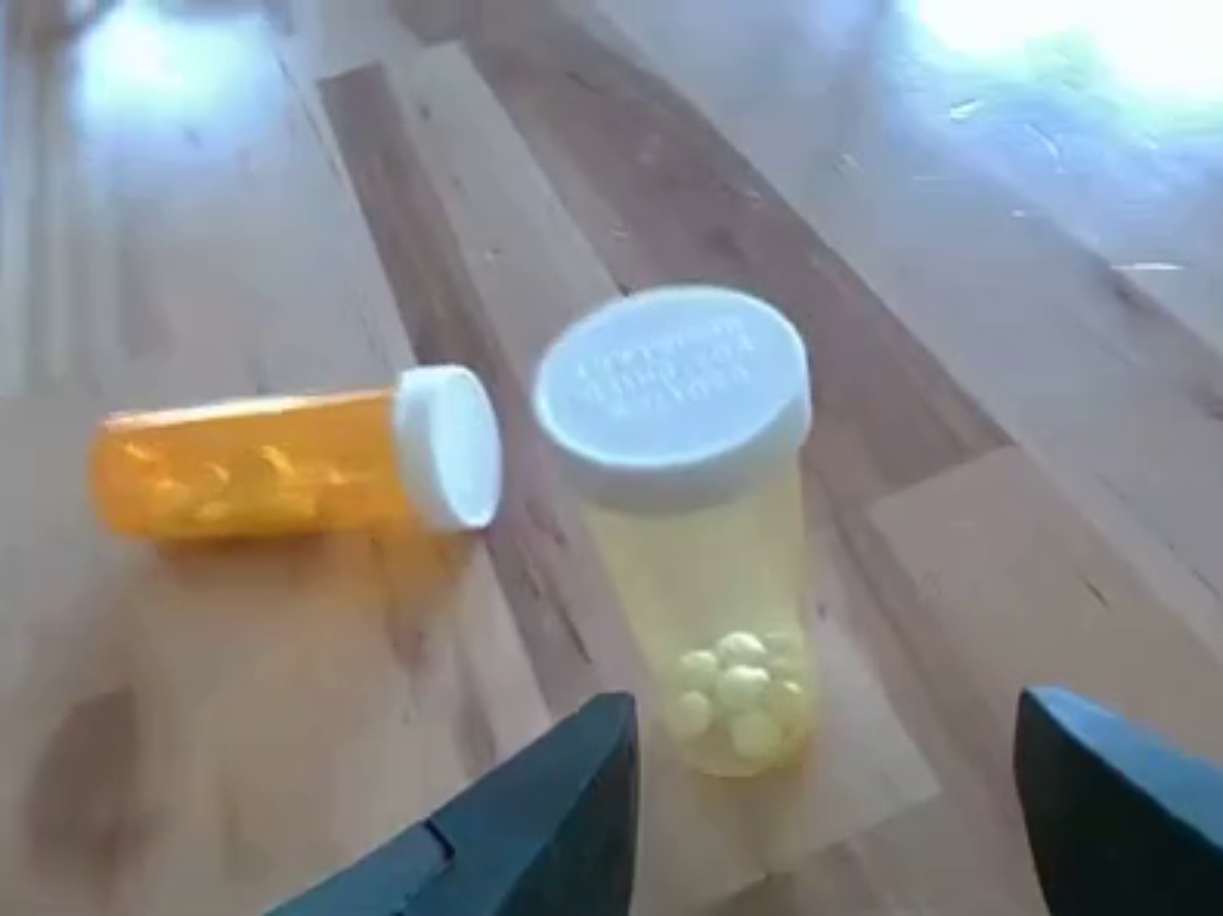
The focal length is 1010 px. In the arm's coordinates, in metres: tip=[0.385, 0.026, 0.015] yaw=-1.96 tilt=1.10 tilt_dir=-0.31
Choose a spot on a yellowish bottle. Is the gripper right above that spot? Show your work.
Yellowish bottle: pixel (679, 530)
Where the gripper would land: (856, 832)
Offset right in the picture ≈ -0.013 m
Offset up in the picture ≈ 0.005 m
Picture right, in the arm's axes = (cos(yaw), sin(yaw)) = (cos(-1.96), sin(-1.96)) = (-0.379, -0.925)
Picture up, in the arm's axes = (-sin(yaw), cos(yaw)) = (0.925, -0.379)
Move = offset right · picture right + offset up · picture up = -0.013 · (-0.379, -0.925) + 0.005 · (0.925, -0.379) = (0.010, 0.010) m
Goal = tip + move = (0.385, 0.026) + (0.010, 0.010) = (0.395, 0.036) m
Distance to move = √(0.010² + 0.010²) = 0.014 m
Lined up (within 0.02 m)? 0.014 < 0.02, so yes
